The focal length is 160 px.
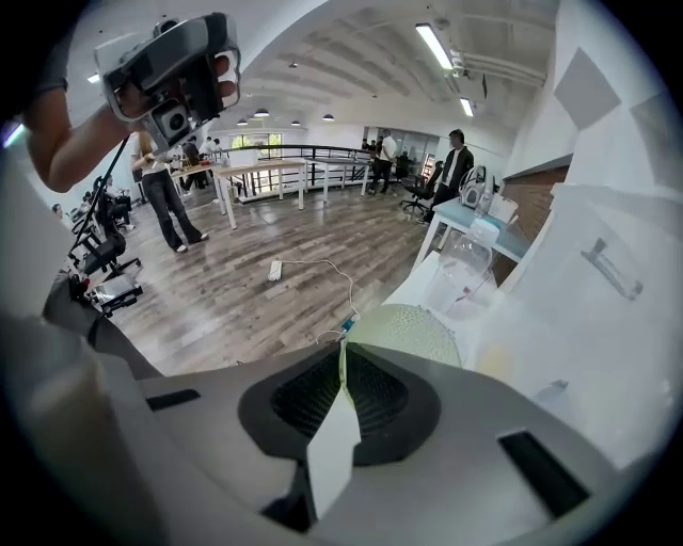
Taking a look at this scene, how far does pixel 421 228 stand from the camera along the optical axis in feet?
8.702

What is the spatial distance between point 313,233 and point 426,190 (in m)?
2.697

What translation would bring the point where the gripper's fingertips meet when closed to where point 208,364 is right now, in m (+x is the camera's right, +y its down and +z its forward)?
(-0.833, 0.545, 0.623)

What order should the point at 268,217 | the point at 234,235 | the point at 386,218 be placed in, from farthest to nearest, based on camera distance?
1. the point at 386,218
2. the point at 268,217
3. the point at 234,235

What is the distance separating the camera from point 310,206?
2743 millimetres

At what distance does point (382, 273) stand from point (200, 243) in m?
2.210

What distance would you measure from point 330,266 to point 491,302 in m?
1.362

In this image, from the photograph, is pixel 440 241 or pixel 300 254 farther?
pixel 440 241

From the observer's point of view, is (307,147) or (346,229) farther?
(307,147)

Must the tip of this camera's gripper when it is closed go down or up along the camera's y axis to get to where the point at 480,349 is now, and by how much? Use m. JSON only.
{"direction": "down", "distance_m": 0.097}

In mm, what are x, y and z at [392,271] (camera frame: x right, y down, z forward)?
(507, 32, 1633)

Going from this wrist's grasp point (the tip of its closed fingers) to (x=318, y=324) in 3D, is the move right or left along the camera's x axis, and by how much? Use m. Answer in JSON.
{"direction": "left", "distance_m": 0.170}

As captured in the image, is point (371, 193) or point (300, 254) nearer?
point (300, 254)

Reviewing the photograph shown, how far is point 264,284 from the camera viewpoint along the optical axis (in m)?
1.285

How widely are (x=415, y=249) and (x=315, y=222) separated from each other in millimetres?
1466

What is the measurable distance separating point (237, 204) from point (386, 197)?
3445mm

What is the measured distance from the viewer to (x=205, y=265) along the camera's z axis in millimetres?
1337

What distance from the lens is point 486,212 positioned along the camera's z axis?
116.0 cm

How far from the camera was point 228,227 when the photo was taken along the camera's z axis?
6.317ft

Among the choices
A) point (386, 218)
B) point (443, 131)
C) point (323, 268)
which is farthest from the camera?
point (443, 131)

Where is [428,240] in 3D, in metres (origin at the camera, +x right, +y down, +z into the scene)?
(0.630, -0.207, 1.101)

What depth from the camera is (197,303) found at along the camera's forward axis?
1.019 meters

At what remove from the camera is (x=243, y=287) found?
4.004ft

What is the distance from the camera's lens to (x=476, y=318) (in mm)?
277

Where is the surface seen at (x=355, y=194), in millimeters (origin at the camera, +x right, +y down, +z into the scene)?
(297, -1800, 3692)

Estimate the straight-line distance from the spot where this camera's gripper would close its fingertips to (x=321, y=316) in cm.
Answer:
108.3

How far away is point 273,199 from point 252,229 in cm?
124.7
